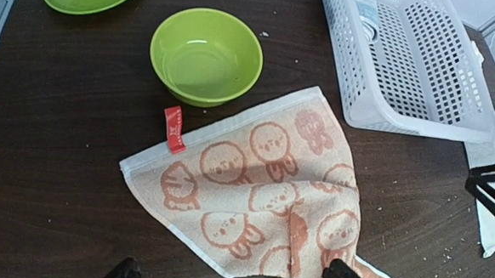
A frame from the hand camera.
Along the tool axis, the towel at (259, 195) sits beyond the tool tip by 5.6 in.
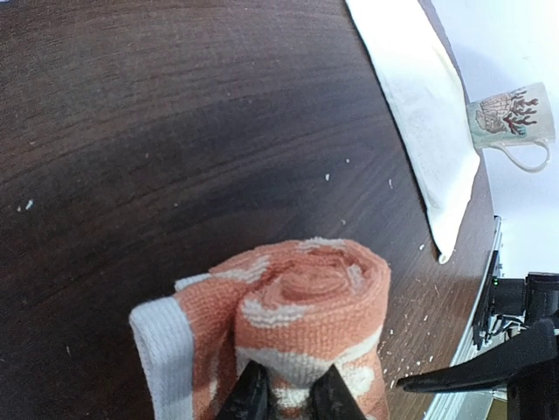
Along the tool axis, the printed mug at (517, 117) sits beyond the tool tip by 11.0 in.
